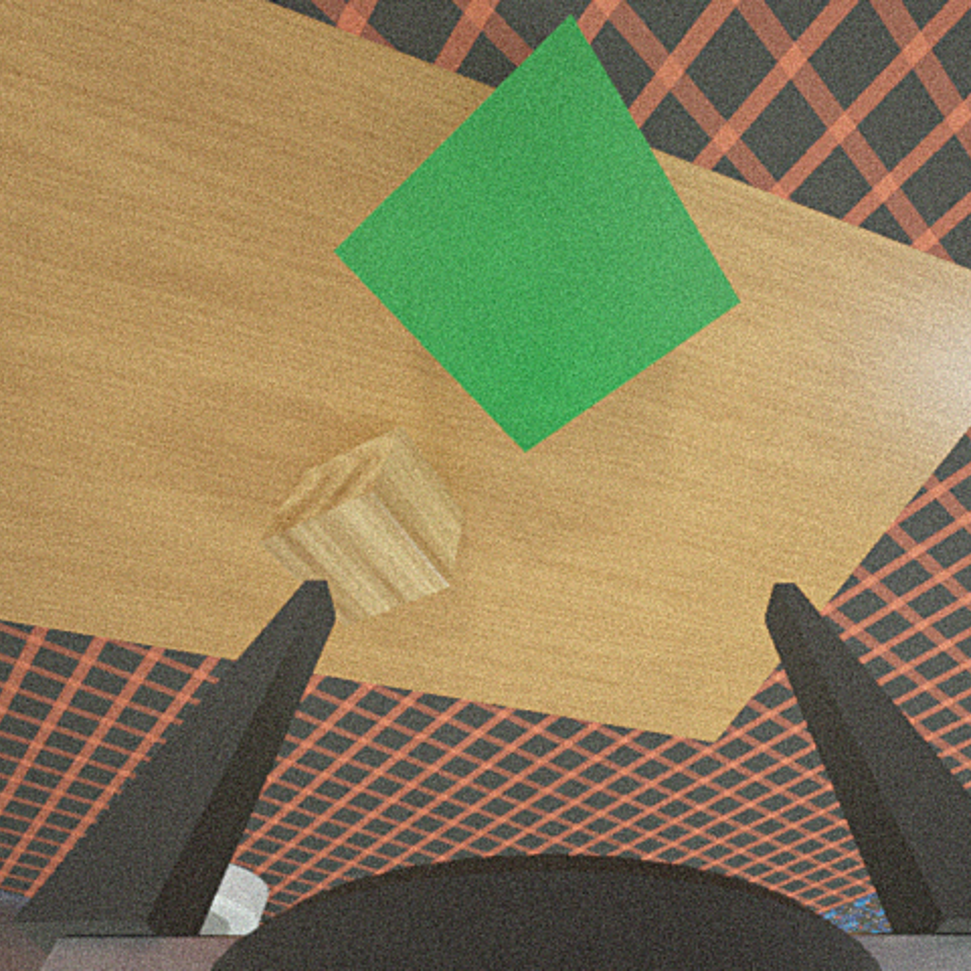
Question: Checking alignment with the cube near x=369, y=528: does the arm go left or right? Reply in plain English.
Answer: The cube near x=369, y=528 lies to the gripper's left.

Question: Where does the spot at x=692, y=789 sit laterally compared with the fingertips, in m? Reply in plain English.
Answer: The arm's lateral step to align the jaws with the spot at x=692, y=789 is 0.081 m to the right.

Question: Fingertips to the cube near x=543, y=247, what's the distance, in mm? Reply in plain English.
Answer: The cube near x=543, y=247 is located 80 mm from the end effector's fingertips.

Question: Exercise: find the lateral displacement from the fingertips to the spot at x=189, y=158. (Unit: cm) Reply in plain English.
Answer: Taken left-right from the claw, the spot at x=189, y=158 is located 9.5 cm to the left.

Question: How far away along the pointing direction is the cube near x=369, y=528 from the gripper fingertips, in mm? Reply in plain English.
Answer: The forward distance from the fingertips along the gripper's axis to the cube near x=369, y=528 is 31 mm.

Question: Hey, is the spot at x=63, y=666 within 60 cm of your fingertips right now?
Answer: yes

